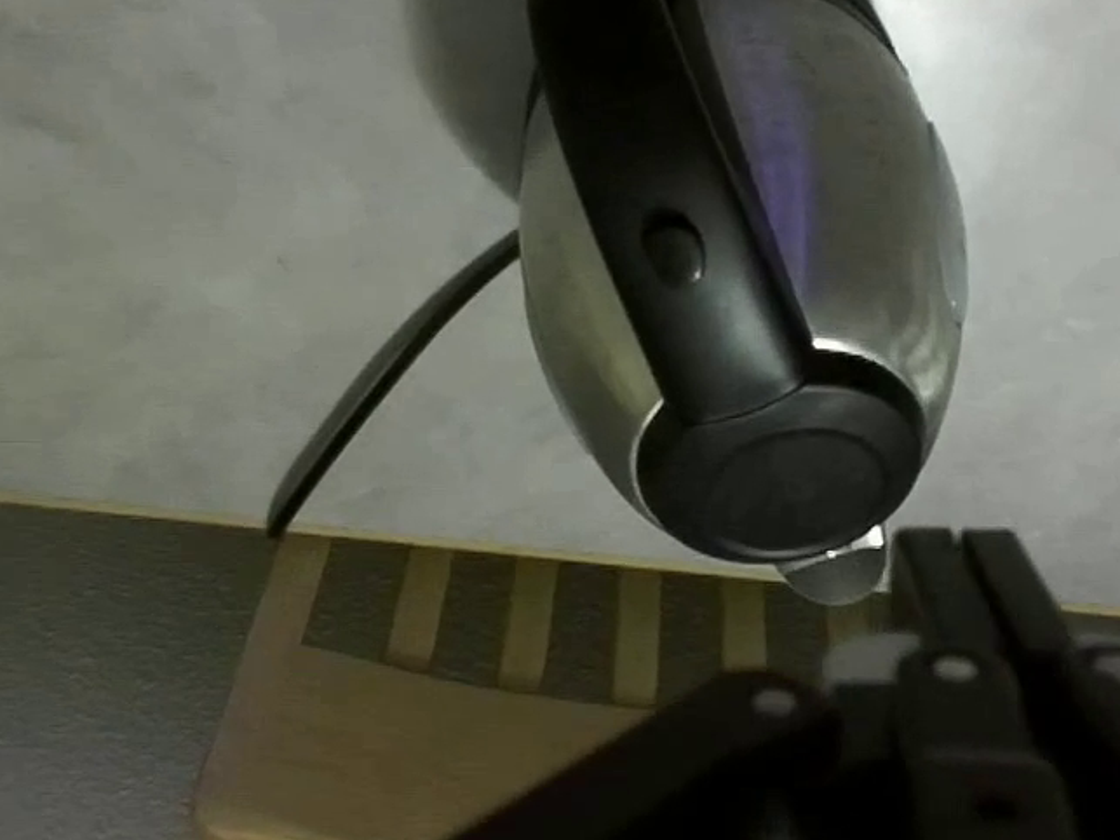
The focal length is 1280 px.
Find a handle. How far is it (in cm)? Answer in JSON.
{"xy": [612, 65], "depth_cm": 30.7}
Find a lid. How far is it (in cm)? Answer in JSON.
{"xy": [784, 476], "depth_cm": 36.0}
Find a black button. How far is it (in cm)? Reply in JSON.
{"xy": [674, 248], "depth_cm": 31.5}
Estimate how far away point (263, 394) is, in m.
0.604
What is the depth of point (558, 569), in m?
0.732
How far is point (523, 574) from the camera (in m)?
0.722
